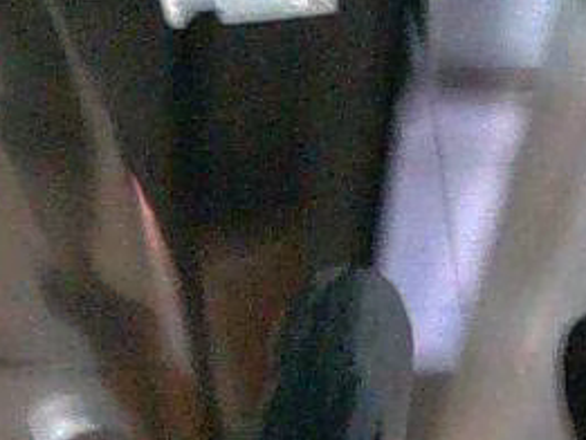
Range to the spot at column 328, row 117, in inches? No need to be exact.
roughly 17 in
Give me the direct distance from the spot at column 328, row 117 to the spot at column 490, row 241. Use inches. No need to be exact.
roughly 4 in
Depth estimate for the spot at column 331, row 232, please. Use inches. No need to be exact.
roughly 20 in
